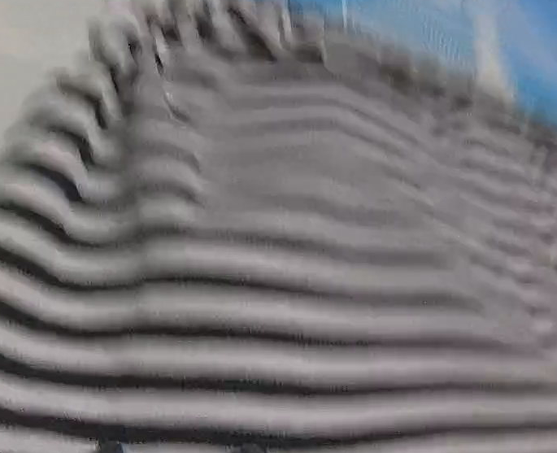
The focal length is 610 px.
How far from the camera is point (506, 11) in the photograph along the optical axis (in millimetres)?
551

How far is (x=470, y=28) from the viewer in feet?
1.60

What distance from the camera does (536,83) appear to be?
1.658ft

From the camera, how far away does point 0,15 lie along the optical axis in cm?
25.7
